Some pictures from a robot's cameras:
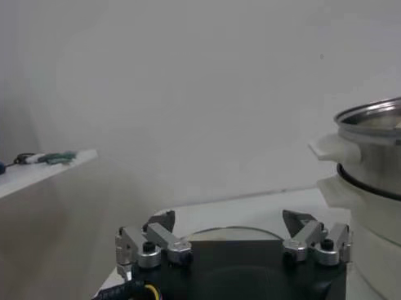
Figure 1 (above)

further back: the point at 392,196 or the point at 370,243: point at 370,243
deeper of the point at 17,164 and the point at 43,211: point at 43,211
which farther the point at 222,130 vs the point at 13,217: point at 13,217
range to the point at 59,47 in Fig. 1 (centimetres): 69.3
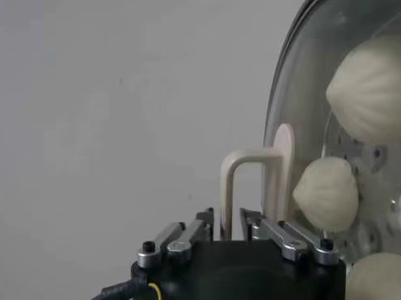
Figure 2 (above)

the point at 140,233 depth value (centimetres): 53.2
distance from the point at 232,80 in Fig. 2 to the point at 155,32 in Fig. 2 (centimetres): 17.1
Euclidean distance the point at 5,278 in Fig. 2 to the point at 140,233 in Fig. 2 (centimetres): 27.9
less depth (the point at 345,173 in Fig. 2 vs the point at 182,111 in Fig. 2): point at 345,173 in Fig. 2
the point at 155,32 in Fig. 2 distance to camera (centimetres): 51.5
